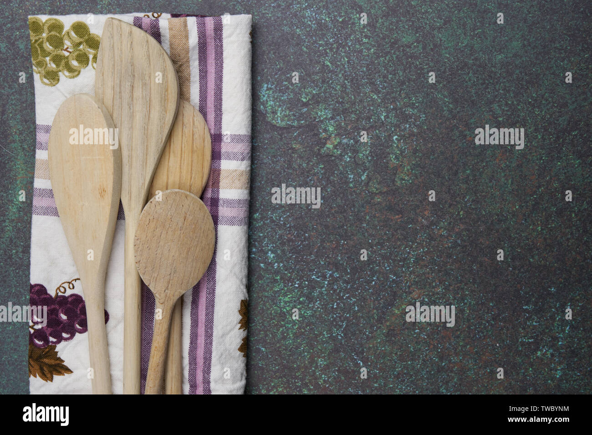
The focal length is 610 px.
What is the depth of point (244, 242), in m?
0.485
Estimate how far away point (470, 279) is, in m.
0.498
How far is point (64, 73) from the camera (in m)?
0.481
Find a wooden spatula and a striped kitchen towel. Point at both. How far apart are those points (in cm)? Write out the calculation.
Wooden spatula: at (139, 142), depth ≈ 46.8 cm
Striped kitchen towel: at (224, 197), depth ≈ 48.2 cm
Gap across the image ≈ 7.6 cm
Depth gap = 48.2 − 46.8 = 1.4 cm
Total distance = √(gap across the image² + depth gap²) = √(7.6² + 1.4²) = 7.7 cm
